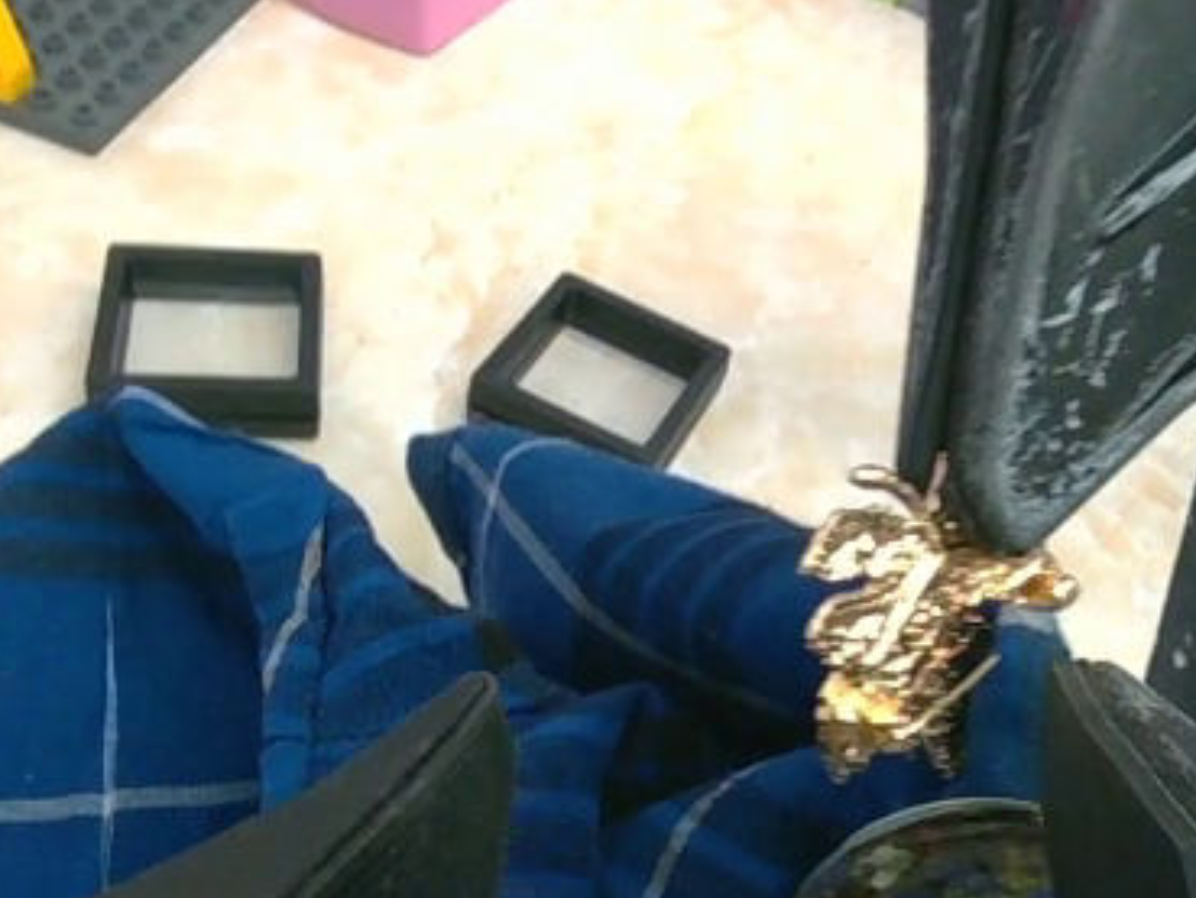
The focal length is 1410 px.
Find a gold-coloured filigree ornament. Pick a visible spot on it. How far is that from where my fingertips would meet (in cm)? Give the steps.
Where the fingertips would meet: pixel (790, 698), depth ≈ 14.9 cm
Gold-coloured filigree ornament: pixel (896, 630), depth ≈ 15.1 cm
Ahead = object depth - fingertip depth = 15.1 - 14.9 = 0.2 cm
Right of the fingertips ≈ 1.1 cm
Down from the fingertips ≈ -0.7 cm
Straight-line distance = sqrt(ahead^2 + right^2 + down^2) = sqrt(0.2^2 + 1.1^2 + (-0.7)^2) = 1.3 cm
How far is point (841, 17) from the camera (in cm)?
69.7
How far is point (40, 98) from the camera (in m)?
0.52
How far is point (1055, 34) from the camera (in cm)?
14.9
